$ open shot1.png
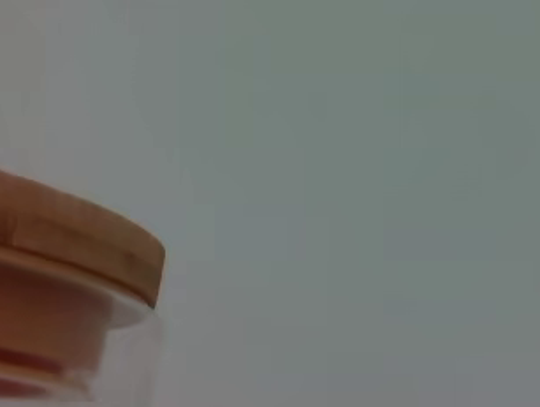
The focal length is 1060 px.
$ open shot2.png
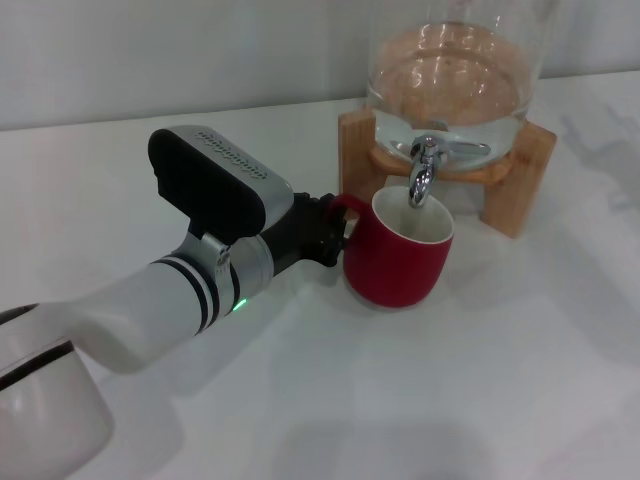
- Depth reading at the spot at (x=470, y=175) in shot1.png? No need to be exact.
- approximately 35 cm
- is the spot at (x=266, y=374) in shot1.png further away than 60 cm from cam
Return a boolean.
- false
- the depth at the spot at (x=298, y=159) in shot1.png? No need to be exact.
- approximately 36 cm
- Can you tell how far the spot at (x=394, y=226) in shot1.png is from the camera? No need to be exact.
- approximately 35 cm
